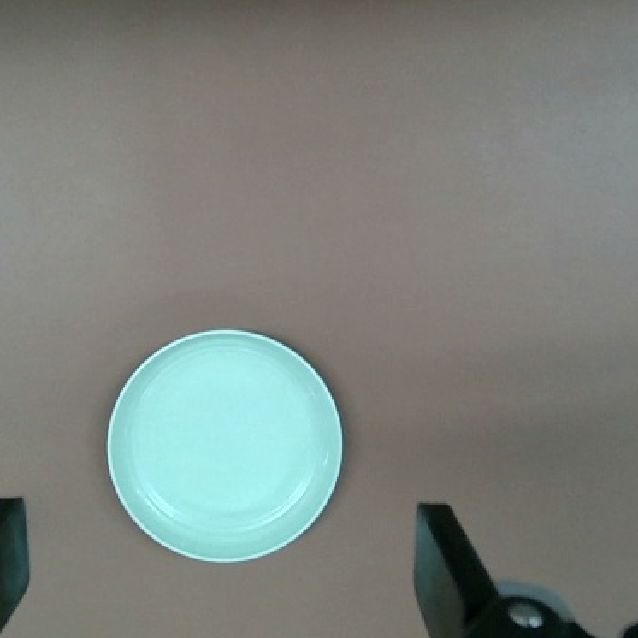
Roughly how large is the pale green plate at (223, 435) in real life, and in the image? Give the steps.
Physical size ≈ 19.7 cm
Edge pixels: (108, 446), (341, 446)
Size in pixels = 341 − 108 = 233 px
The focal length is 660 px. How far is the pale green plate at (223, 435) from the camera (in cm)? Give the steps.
Depth = focal length × physical size ÷ size in pixels = 660 × 19.7 ÷ 233 = 55.8 cm
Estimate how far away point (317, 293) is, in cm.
58.2
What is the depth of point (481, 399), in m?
0.59
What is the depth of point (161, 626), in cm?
58.7
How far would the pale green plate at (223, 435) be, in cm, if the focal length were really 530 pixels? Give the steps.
Depth = focal length × physical size ÷ size in pixels = 530 × 19.7 ÷ 233 = 44.8 cm
